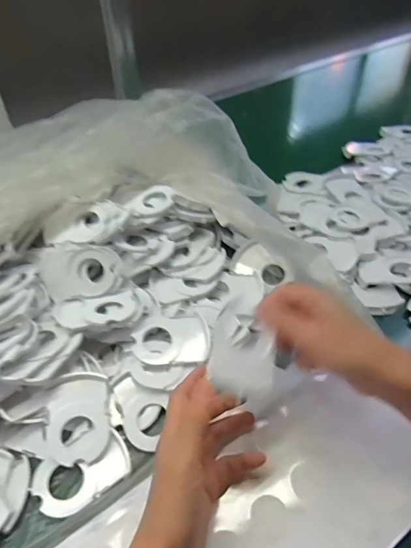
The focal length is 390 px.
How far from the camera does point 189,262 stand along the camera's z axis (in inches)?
19.06

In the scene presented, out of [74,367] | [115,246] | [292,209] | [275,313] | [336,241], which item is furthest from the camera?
[292,209]

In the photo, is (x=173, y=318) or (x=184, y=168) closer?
(x=173, y=318)

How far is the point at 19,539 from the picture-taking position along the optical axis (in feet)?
1.027

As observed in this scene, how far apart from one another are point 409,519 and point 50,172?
0.458 metres

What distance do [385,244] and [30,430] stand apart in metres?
0.465

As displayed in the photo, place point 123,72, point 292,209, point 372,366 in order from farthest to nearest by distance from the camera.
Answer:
point 123,72 > point 292,209 > point 372,366

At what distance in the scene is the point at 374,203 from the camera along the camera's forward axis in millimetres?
556

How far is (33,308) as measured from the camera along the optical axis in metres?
0.396

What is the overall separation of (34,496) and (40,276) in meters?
0.214

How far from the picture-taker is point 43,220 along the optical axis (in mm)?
451

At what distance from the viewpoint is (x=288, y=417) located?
0.360m

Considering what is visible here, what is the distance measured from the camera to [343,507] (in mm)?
314

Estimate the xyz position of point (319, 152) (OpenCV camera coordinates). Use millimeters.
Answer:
(535, -569, 1853)

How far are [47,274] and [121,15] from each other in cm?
59.2

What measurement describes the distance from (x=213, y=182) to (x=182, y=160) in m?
0.048

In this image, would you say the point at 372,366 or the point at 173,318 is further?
the point at 173,318

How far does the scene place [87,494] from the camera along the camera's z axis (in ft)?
1.089

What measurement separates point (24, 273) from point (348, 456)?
1.207ft

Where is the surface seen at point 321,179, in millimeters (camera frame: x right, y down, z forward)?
(181, -148, 616)

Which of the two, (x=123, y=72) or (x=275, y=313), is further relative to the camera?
(x=123, y=72)

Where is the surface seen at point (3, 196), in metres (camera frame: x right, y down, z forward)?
(-0.209, -0.081, 0.408)

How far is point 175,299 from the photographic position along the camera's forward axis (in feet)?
1.490
